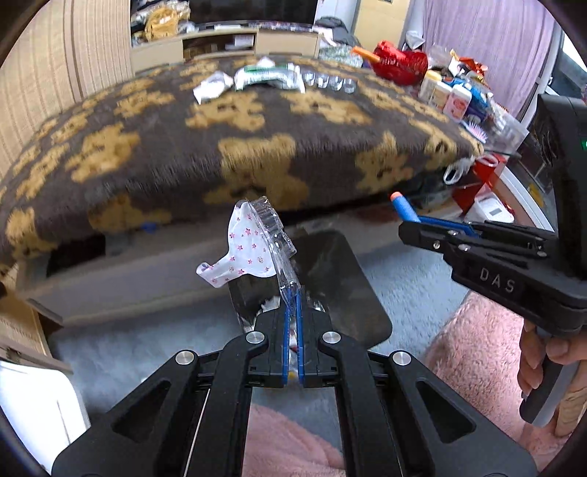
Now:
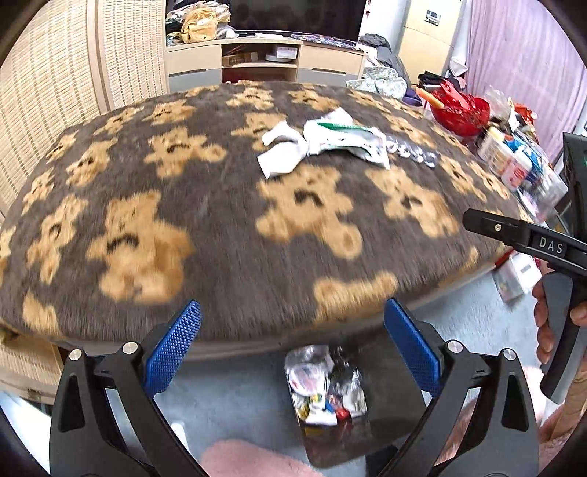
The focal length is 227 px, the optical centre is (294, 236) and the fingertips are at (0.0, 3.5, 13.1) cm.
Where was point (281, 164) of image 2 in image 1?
[209, 92]
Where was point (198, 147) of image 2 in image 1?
[154, 98]
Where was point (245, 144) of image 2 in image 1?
[188, 91]
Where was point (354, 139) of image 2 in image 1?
[273, 75]
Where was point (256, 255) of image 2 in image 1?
[183, 137]
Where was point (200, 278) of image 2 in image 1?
[141, 153]
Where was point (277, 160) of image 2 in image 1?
[206, 90]
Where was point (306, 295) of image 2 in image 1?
[213, 149]
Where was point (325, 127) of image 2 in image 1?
[250, 72]
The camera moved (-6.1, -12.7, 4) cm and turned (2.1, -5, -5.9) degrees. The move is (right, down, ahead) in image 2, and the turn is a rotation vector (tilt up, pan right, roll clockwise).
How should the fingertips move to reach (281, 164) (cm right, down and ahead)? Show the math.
In image 1: (209, 92)
Lens distortion: too large to triangulate
Depth ~ 23.9 cm
Right of the camera ~ -1.4 cm
Down from the camera ~ -7.8 cm
From the fingertips = (right, down, depth) - fingertips = (-1.4, -7.8, 23.9) - (0.0, 3.5, 13.1) = (-1.4, -11.3, 10.8) cm
Between the fingers? no
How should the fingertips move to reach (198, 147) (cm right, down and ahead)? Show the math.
In image 1: (154, 98)
Lens distortion: too large to triangulate
Depth ~ 26.3 cm
Right of the camera ~ -12.6 cm
Down from the camera ~ -11.7 cm
From the fingertips = (right, down, depth) - fingertips = (-12.6, -11.7, 26.3) - (0.0, 3.5, 13.1) = (-12.6, -15.2, 13.2) cm
Between the fingers? no
